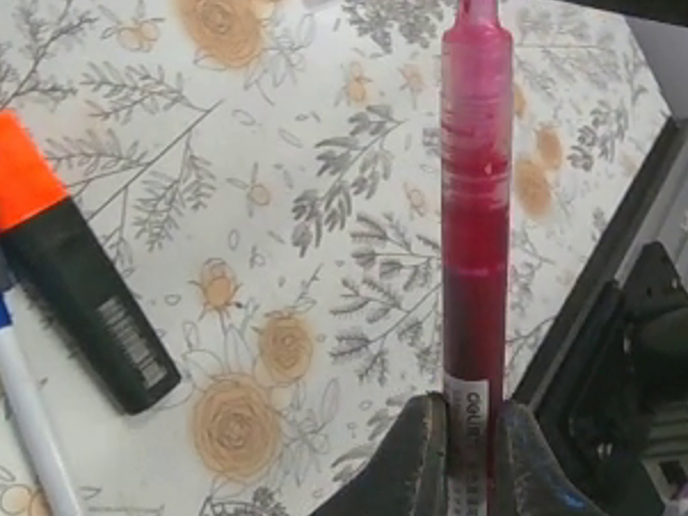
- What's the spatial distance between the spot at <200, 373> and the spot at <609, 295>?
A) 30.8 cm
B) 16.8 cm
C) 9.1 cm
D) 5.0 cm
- A
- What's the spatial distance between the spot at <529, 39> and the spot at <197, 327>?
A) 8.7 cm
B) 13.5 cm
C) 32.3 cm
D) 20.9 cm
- C
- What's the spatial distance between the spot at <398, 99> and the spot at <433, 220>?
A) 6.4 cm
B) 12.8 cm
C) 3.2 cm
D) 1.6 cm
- A
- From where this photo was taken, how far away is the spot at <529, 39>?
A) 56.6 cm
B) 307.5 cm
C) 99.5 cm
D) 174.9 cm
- A
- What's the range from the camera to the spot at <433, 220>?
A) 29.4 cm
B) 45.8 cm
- B
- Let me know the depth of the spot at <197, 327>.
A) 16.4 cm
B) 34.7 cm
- B
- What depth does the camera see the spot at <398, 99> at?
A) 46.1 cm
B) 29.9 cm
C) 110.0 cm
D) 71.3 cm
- A
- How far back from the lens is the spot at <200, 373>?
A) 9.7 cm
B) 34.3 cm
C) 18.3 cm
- B
